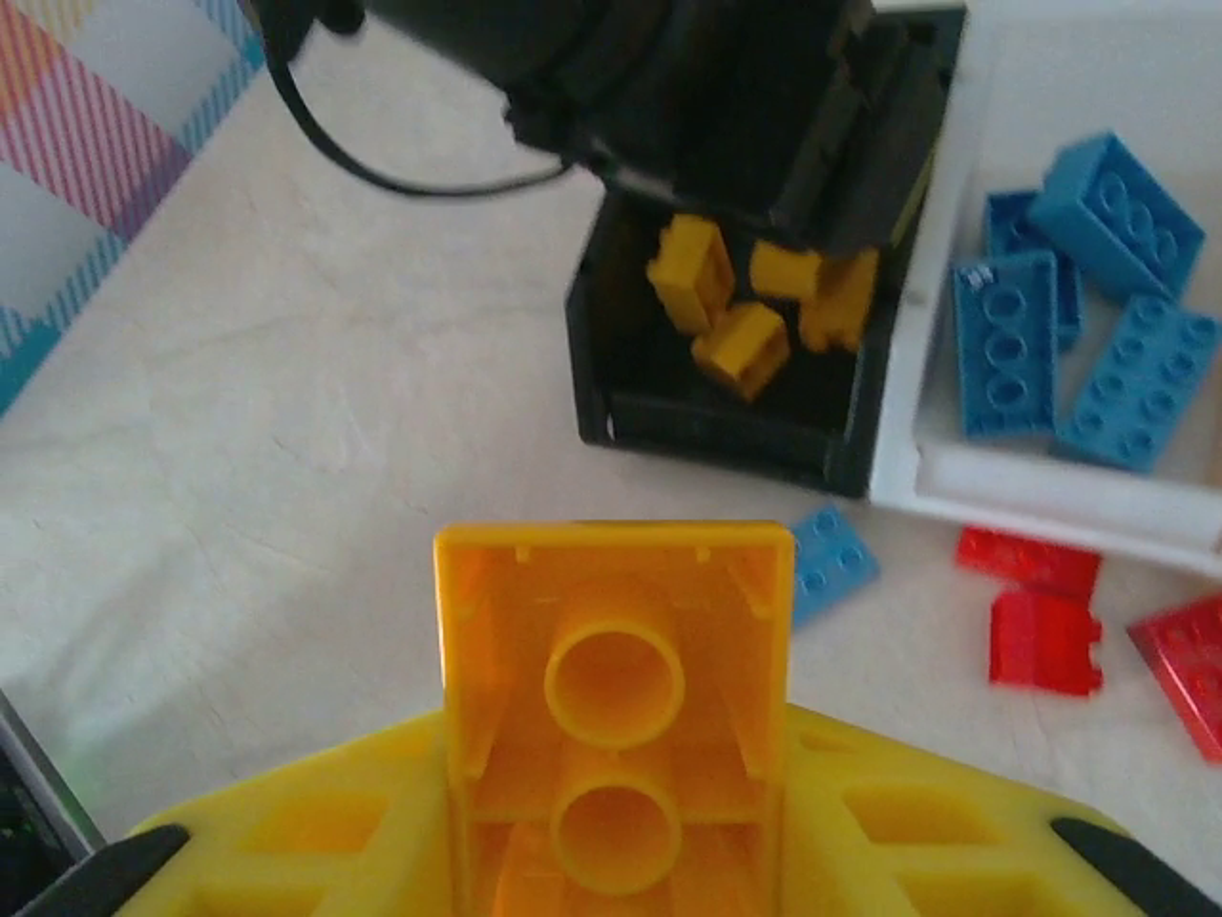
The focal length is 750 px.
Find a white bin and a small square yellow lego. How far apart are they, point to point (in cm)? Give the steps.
White bin: pixel (1062, 71), depth ≈ 28.2 cm
Small square yellow lego: pixel (783, 272), depth ≈ 30.7 cm
Gap across the image ≈ 12.2 cm
Depth gap = 30.7 - 28.2 = 2.5 cm
Distance = √(gap across the image² + depth gap²) = √(12.2² + 2.5²) = 12.5 cm
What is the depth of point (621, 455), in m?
0.349
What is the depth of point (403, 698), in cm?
34.7
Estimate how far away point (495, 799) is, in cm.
7.4
